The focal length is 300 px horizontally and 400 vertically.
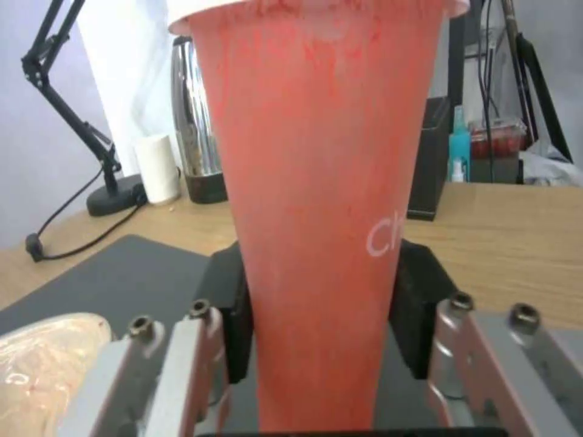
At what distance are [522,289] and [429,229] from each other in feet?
0.364

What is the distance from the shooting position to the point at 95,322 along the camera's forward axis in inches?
7.77

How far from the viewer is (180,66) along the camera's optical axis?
1.666ft

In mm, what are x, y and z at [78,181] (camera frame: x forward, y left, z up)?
(987, 726, 95)

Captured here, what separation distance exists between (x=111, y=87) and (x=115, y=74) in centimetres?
5.5

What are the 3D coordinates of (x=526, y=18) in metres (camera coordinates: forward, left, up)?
(2.002, -1.601, 1.029)

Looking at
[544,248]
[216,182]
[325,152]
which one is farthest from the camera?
[216,182]

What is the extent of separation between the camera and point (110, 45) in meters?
0.856

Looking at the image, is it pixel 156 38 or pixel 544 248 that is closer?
pixel 544 248

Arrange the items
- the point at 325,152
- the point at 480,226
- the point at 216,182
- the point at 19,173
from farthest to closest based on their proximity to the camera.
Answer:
the point at 19,173, the point at 216,182, the point at 480,226, the point at 325,152

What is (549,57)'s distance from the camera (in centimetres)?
206.2

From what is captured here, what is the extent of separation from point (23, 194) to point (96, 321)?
1.004 m

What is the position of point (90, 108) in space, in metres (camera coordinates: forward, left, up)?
(0.961, 0.667, 0.271)

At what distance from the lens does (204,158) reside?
542mm

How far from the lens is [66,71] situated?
905 mm

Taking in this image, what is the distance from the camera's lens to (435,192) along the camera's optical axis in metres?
0.359

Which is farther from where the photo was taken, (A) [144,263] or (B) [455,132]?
(B) [455,132]

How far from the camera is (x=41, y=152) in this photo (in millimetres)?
914

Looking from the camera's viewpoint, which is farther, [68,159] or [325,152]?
[68,159]

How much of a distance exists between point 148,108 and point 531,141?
2.296 metres

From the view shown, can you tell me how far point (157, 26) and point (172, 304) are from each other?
0.612m

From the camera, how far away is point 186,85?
1.677ft

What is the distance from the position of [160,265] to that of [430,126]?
370mm
